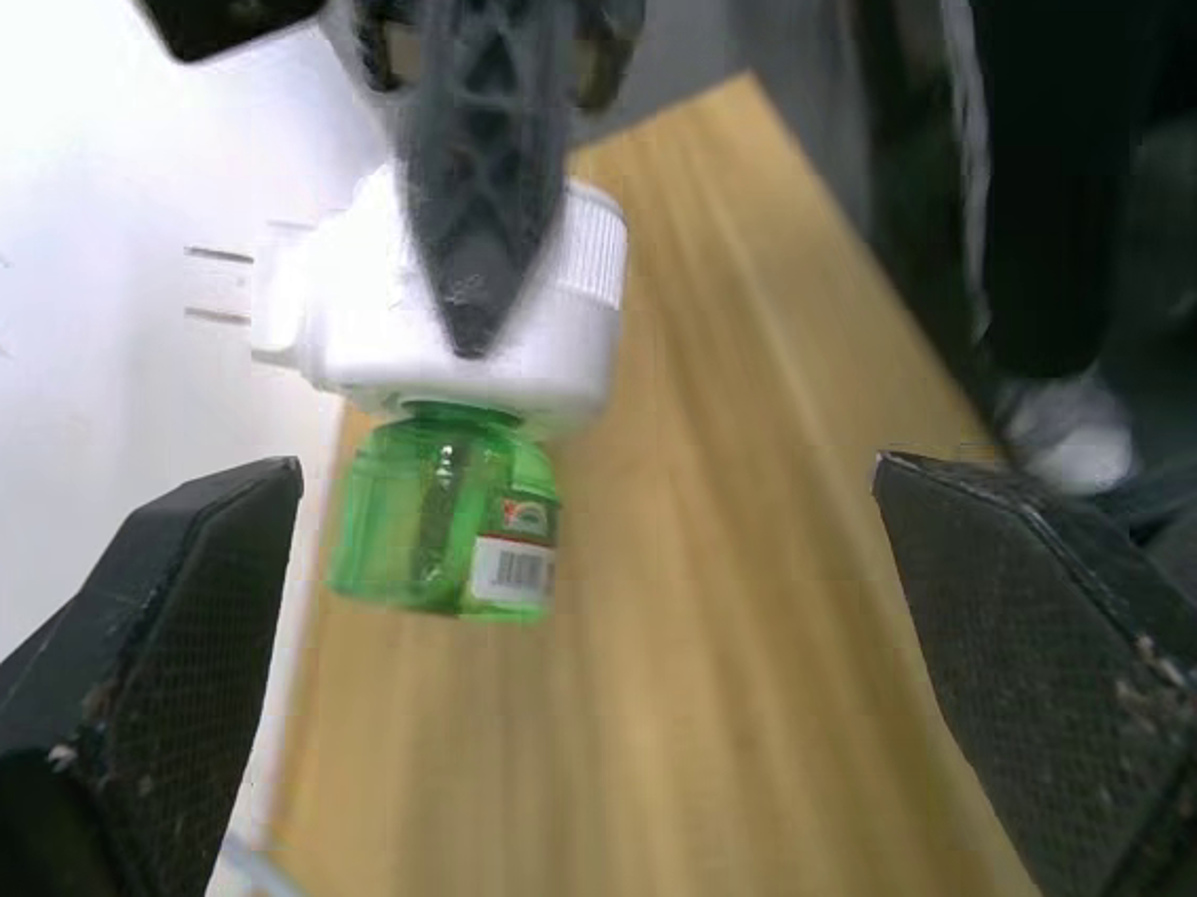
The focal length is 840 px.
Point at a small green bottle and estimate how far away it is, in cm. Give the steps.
Location: (448, 532)
Edges: (344, 494), (555, 525)
Apparent span = sqrt((555 - 344)^2 + (525 - 494)^2) = 213 px
Real span ≈ 3.1 cm
Depth = focal length * real span / apparent span = 840 * 3.1 / 213 = 12.2 cm
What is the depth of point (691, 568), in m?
0.346
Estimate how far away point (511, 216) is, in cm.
11.1
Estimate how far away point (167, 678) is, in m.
0.066
